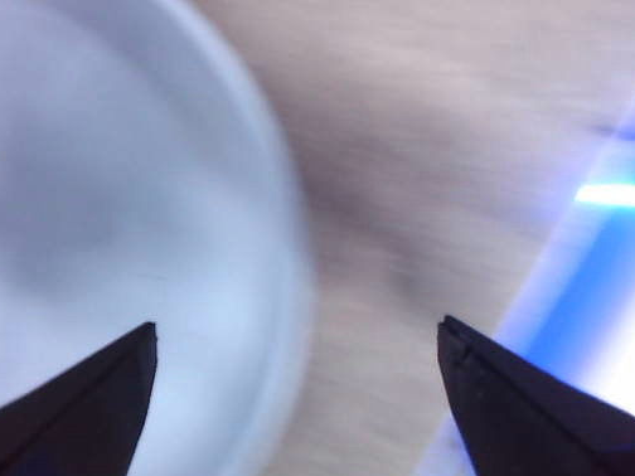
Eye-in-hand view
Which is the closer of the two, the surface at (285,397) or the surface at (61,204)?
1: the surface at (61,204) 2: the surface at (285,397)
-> 2
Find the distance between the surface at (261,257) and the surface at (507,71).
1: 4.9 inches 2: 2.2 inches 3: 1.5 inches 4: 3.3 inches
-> 4
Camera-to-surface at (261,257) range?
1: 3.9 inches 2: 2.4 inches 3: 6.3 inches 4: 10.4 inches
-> 3
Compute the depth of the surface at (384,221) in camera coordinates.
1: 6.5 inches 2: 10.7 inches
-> 1
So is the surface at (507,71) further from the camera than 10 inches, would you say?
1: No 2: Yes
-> 1
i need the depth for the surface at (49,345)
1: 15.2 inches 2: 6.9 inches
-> 2
